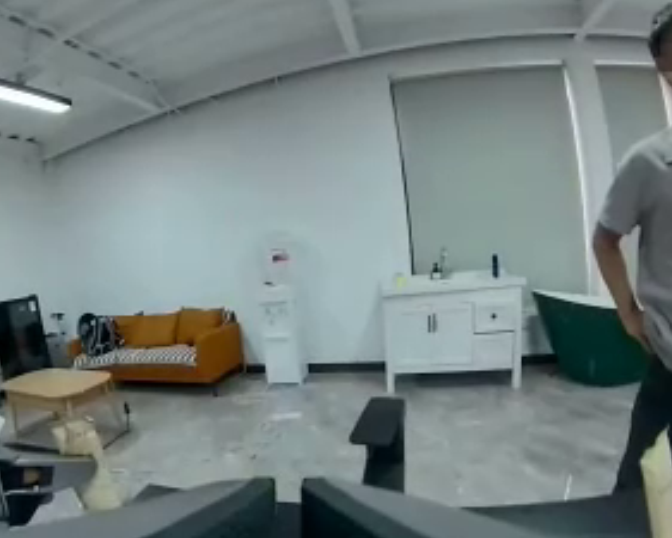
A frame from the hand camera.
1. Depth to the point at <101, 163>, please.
3.460 m
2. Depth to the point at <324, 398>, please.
2.609 m
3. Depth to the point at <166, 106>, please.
3.115 m
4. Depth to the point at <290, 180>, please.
3.141 m
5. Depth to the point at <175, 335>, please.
3.176 m
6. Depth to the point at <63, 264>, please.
3.619 m
